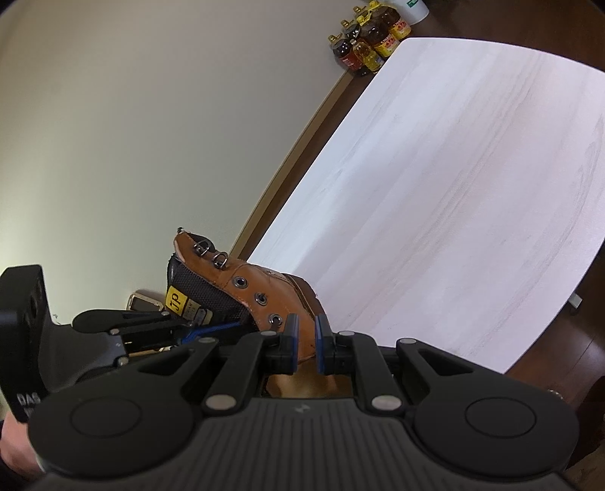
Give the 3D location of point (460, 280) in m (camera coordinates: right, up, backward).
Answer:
(0.139, -0.020, -0.230)

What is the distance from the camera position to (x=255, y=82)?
58.96 inches

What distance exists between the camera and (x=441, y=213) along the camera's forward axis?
0.26 meters

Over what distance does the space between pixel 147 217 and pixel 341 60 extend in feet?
5.57

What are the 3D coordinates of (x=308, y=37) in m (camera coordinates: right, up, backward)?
(0.002, 1.447, -1.425)

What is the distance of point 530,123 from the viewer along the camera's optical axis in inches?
7.68

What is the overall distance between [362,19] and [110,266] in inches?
94.75

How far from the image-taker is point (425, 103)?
31.3 cm

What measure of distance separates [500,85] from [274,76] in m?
1.67

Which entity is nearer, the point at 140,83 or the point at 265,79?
the point at 140,83

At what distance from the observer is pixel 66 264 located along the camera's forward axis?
1462mm

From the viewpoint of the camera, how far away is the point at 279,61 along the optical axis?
1467 millimetres

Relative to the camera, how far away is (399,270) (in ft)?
0.94

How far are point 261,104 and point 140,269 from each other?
1.44m

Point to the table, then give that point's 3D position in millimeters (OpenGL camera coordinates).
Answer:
(453,170), at (157, 95, -263)

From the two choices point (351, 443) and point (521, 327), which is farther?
point (521, 327)

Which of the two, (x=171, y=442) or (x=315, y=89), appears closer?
(x=171, y=442)

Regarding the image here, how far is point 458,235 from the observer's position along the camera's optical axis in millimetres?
243

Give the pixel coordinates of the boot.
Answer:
(265, 287)
